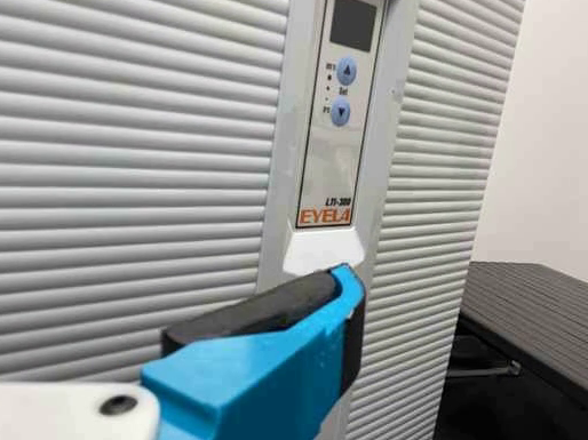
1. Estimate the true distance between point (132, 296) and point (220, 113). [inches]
3.1 in.
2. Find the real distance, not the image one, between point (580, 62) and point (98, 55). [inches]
26.1 in.
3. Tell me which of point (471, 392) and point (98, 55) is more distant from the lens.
Point (471, 392).
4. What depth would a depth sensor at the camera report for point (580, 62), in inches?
26.0 in.
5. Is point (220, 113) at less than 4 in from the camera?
No.
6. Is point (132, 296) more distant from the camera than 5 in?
Yes.
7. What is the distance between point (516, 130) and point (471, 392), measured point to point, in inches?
12.5 in.
